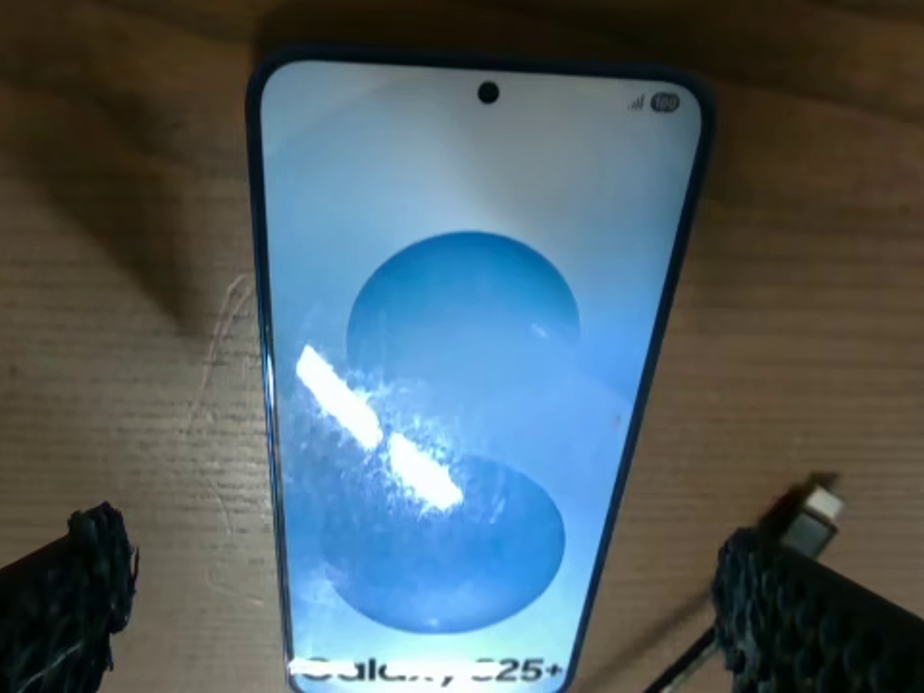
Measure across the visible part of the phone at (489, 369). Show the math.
True size ≈ 7.5 cm
Edges: (264, 369), (651, 369)
Size in the image = 651 - 264 = 387 px
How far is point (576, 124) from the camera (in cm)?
10.1
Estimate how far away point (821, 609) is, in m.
0.07
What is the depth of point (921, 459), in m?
0.15
